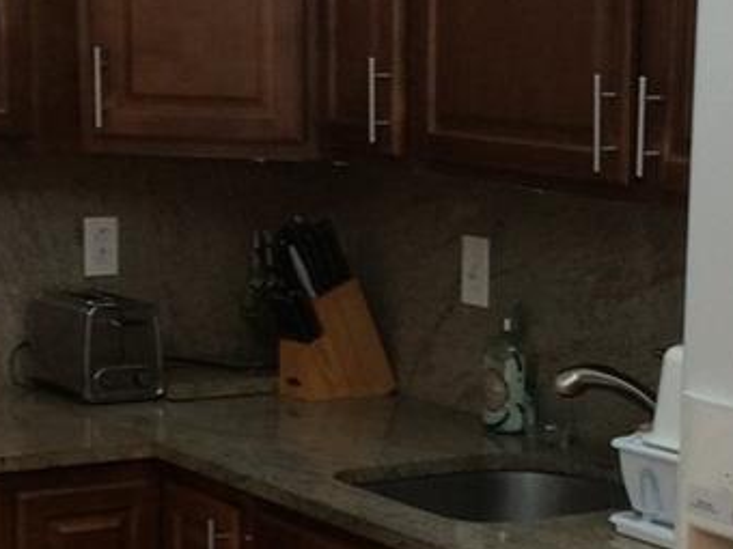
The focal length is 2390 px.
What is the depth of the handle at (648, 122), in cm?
325.6
